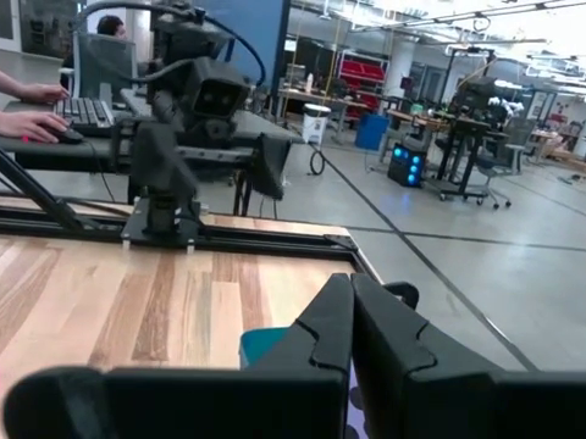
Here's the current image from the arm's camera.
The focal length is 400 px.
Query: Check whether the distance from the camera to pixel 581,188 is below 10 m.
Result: Yes
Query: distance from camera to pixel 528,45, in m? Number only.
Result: 5.099
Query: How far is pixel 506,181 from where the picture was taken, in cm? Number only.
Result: 576.6
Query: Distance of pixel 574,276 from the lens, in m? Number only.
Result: 3.129
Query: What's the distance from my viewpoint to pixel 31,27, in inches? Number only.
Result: 193.6
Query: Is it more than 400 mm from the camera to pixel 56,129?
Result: Yes
